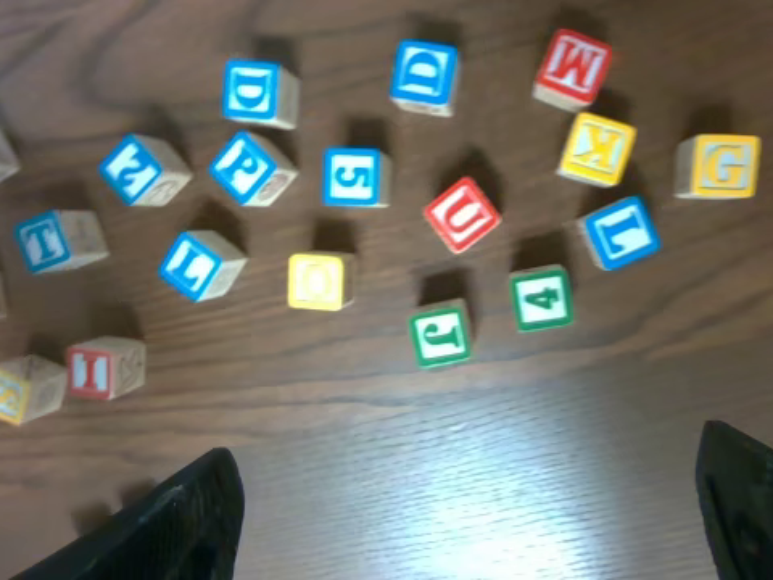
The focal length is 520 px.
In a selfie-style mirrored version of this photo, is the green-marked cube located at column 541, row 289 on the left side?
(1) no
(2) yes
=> (2) yes
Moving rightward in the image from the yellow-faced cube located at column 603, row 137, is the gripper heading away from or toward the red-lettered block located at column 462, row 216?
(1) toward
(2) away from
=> (2) away from
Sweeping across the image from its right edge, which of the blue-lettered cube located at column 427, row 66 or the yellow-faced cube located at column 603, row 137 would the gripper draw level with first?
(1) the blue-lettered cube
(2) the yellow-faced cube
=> (2) the yellow-faced cube
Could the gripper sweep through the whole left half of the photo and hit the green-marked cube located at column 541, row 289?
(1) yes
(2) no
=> (2) no
